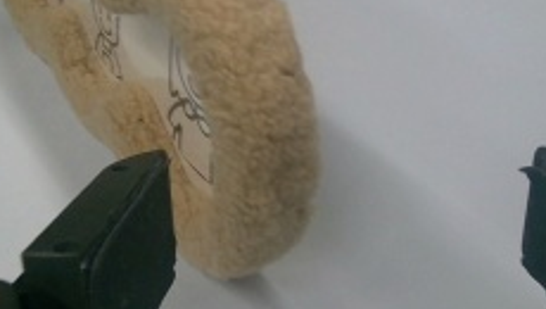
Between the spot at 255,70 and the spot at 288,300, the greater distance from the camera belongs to the spot at 288,300.
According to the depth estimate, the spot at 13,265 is 23 cm from the camera.
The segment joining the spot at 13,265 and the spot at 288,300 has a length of 12 cm.
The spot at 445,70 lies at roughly 29 cm from the camera.
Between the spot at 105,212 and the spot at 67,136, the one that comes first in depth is the spot at 105,212.
